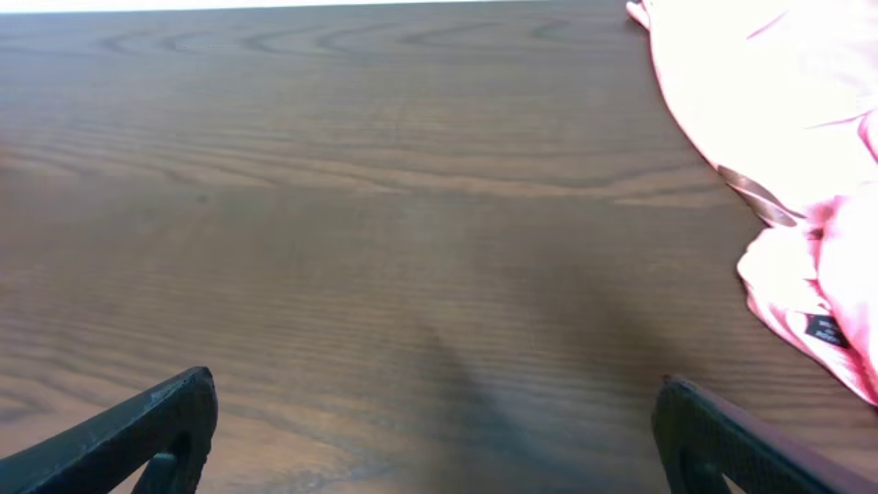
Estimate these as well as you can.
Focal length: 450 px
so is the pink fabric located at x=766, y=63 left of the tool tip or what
No.

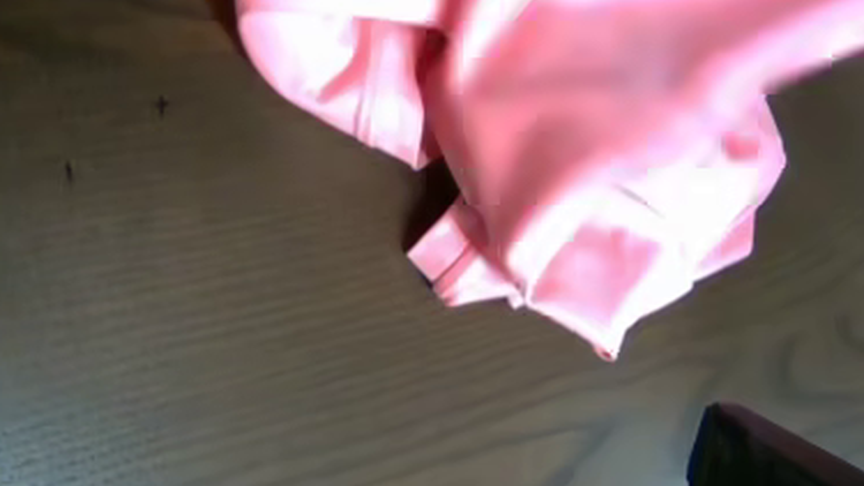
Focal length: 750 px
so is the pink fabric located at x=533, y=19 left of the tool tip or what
No.

